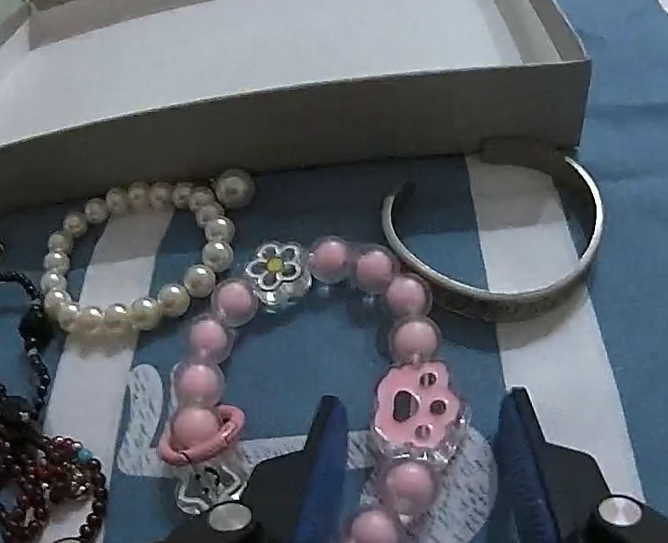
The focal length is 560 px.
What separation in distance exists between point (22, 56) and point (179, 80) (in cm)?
17.8

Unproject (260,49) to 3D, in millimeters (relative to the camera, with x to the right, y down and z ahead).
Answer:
(-39, -107, 255)

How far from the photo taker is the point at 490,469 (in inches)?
4.51

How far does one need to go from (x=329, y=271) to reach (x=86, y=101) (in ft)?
0.613

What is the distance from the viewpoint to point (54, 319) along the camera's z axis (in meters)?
0.165

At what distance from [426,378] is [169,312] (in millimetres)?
77

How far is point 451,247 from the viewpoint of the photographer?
0.518 ft

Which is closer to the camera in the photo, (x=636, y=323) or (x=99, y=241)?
(x=636, y=323)

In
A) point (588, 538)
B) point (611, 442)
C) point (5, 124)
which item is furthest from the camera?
point (5, 124)

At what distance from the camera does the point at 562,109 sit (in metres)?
0.163

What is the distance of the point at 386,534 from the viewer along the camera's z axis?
4.04 inches

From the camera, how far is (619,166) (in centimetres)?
16.8

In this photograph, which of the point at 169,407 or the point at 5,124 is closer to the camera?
the point at 169,407

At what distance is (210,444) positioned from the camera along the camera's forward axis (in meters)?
0.119

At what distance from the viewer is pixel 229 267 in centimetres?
16.7

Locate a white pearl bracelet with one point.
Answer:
(138, 262)

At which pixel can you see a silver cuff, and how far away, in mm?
(507, 262), 150 mm

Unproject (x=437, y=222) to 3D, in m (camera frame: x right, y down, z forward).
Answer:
(0.031, -0.015, 0.164)

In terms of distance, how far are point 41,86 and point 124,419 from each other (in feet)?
0.788

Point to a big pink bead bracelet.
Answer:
(327,371)

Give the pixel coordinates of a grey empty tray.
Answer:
(282, 109)
